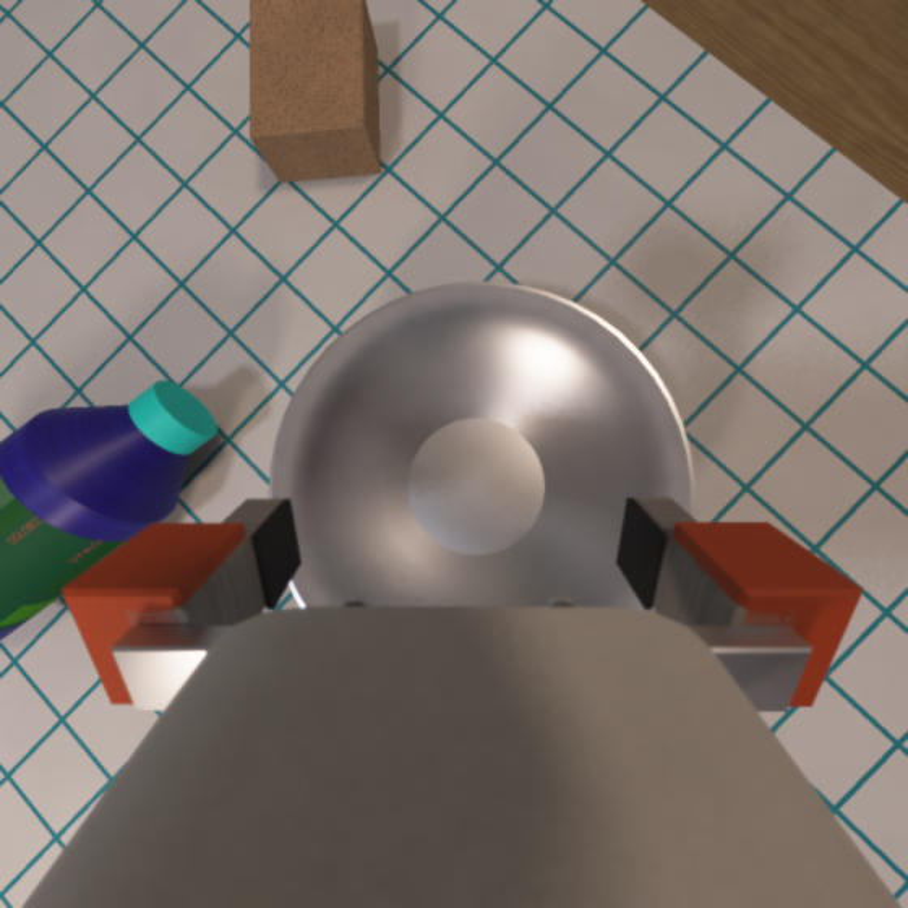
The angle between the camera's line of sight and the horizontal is 84 degrees.
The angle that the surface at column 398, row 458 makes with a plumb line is 63 degrees.
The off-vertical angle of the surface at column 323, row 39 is 90 degrees.
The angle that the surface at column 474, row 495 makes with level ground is 0 degrees.
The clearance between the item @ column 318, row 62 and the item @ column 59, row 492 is 11.7 cm.
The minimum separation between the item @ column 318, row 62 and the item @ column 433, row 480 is 8.9 cm.
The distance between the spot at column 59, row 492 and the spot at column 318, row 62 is 21.1 cm.
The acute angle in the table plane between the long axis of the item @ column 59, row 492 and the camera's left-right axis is 36 degrees.
